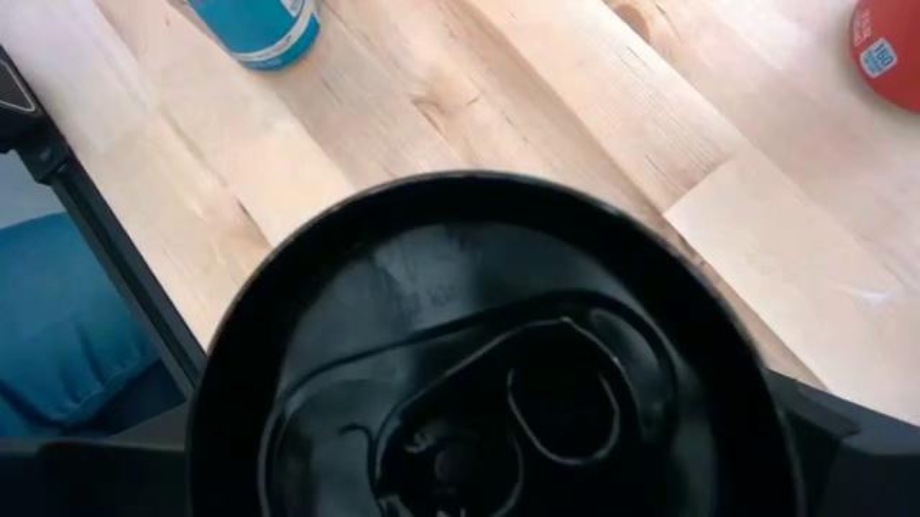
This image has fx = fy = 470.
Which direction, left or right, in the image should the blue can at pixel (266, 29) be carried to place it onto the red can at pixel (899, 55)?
right
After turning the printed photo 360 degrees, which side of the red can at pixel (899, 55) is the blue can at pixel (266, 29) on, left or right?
left
